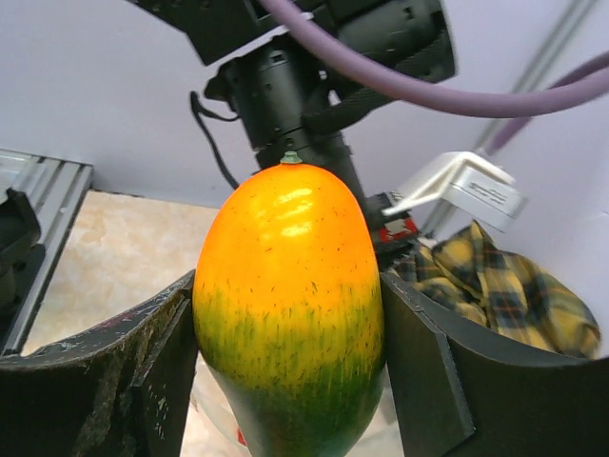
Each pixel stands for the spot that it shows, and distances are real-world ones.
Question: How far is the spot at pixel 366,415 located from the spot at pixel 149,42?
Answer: 0.601 m

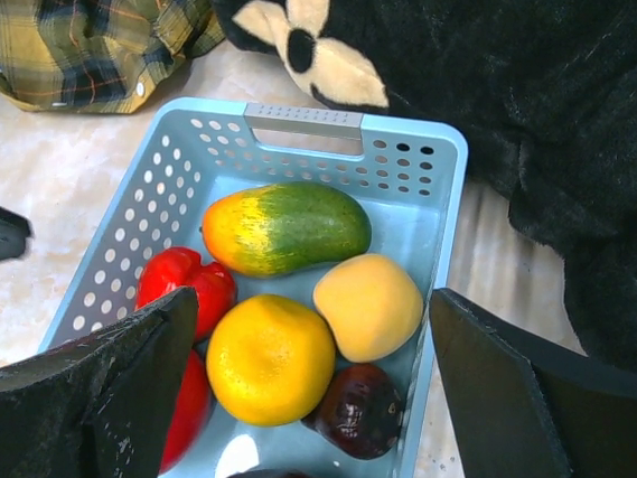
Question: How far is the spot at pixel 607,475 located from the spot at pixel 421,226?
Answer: 0.264 m

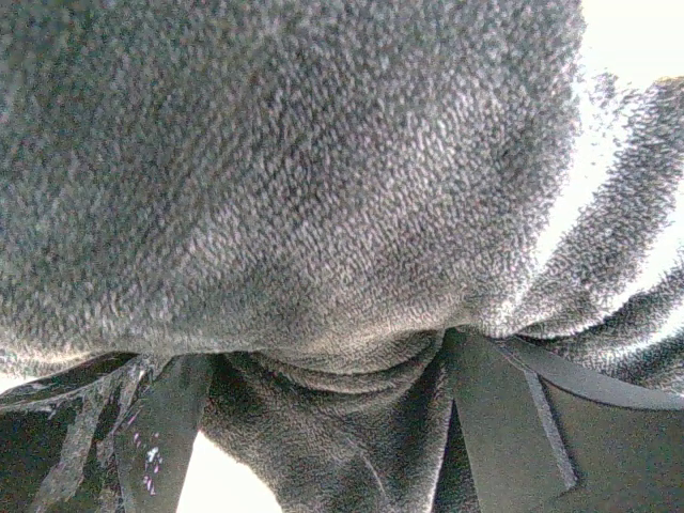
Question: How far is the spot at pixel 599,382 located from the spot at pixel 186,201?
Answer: 0.084 m

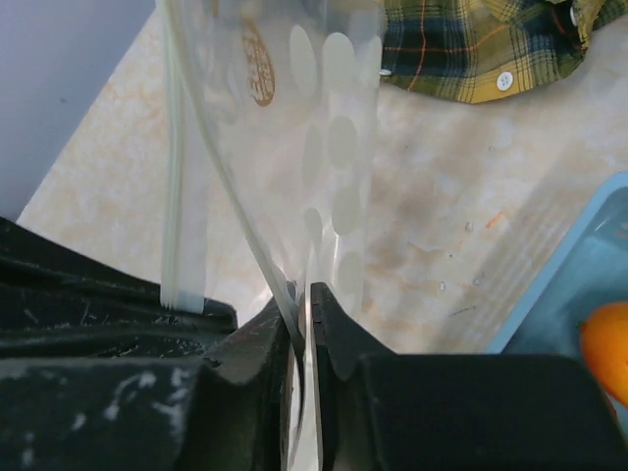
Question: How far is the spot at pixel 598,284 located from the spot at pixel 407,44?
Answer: 0.234 m

